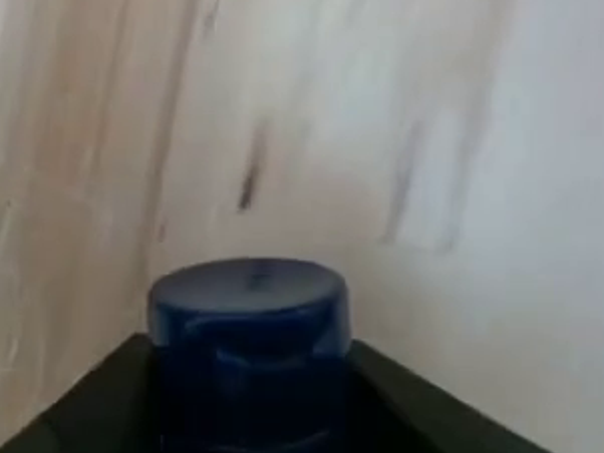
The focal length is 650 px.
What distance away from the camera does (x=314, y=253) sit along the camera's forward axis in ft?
0.39

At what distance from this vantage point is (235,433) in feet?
0.28

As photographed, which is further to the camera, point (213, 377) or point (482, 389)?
point (482, 389)

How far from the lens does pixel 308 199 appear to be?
0.393ft

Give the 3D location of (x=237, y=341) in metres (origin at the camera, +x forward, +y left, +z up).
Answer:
(0.085, 0.009, -0.015)

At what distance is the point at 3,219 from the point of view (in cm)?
11.3

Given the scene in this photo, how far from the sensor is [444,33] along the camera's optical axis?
0.12 m

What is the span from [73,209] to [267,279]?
1.61 inches

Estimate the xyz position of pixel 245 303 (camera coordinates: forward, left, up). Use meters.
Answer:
(0.089, 0.008, -0.011)

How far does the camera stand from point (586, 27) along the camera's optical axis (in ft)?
0.41

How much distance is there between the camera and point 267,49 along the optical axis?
11.9 cm

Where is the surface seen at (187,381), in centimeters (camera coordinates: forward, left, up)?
(8.6, 1.5, -2.1)

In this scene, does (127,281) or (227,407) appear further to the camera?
(127,281)

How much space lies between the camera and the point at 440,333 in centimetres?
12.3

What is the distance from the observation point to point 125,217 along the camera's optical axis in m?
0.12

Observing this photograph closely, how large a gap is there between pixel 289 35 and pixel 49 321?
6.8cm

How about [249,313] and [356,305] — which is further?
[356,305]

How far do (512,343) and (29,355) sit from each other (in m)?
0.09

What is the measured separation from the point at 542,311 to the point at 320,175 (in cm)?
4.7

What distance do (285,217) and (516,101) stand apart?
4.5 centimetres

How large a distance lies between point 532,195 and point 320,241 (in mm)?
38
